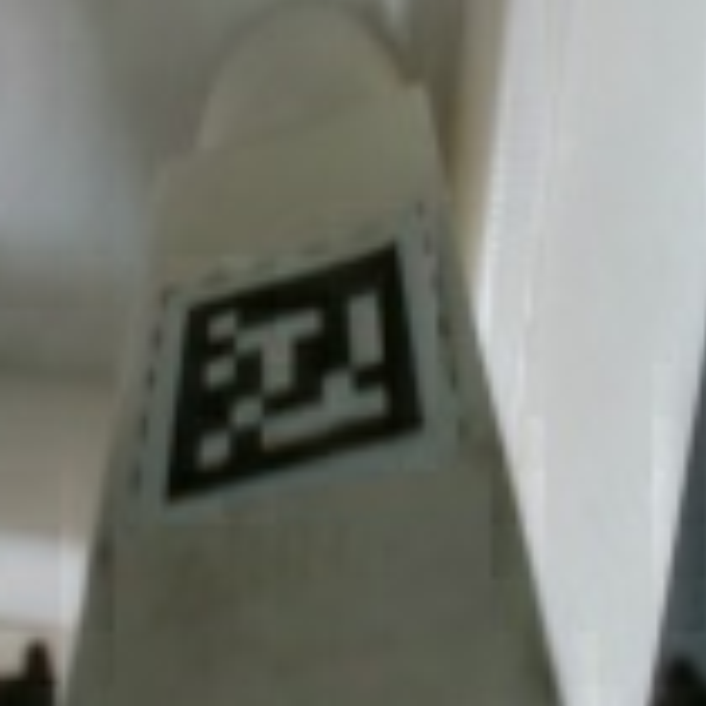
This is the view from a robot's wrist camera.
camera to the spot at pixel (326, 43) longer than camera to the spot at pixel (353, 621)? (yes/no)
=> Yes
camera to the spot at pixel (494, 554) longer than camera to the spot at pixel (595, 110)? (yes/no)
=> No
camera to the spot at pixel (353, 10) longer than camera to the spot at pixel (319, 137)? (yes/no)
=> Yes
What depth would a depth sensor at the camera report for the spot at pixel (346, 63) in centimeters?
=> Approx. 13.3 centimeters
